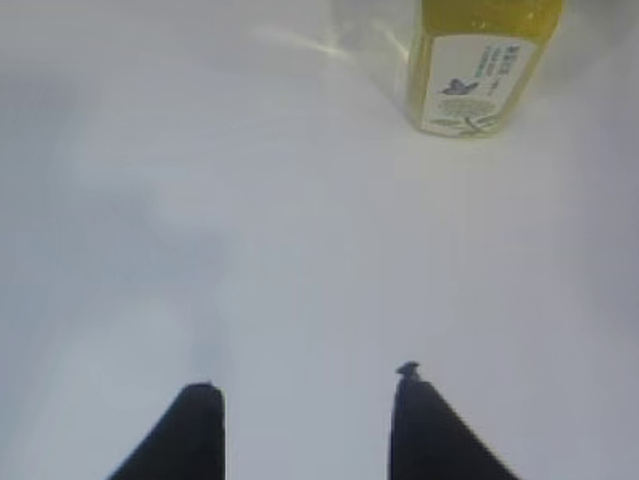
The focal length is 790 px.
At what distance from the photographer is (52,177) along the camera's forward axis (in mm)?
469

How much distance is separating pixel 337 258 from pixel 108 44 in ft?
0.646

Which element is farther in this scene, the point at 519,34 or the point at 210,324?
the point at 210,324

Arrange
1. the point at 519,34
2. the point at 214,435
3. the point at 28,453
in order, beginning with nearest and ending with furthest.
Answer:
the point at 214,435, the point at 519,34, the point at 28,453

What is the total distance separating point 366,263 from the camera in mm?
449

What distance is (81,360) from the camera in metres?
0.443

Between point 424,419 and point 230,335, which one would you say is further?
point 230,335

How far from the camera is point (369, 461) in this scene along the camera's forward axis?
1.393 ft

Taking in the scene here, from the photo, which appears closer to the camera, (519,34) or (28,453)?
(519,34)

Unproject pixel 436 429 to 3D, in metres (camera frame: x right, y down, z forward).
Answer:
(0.015, 0.024, 0.102)

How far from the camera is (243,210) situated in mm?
459

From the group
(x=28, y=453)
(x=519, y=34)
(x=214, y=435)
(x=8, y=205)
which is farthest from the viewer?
(x=8, y=205)

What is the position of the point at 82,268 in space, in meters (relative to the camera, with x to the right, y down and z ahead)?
(-0.137, 0.016, 0.456)

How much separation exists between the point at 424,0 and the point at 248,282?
0.607ft

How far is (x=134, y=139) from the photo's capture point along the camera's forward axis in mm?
473

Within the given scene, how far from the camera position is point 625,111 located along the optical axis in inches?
18.22

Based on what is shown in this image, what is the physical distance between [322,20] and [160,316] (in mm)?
205

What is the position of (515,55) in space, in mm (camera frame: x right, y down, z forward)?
(87, -82, 355)

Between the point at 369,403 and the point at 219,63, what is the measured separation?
0.221m

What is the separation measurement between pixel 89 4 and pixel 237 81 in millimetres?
110

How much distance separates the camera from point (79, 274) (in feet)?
1.492

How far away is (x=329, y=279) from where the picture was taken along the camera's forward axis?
1.469 ft

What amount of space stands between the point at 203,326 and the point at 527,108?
0.225 m
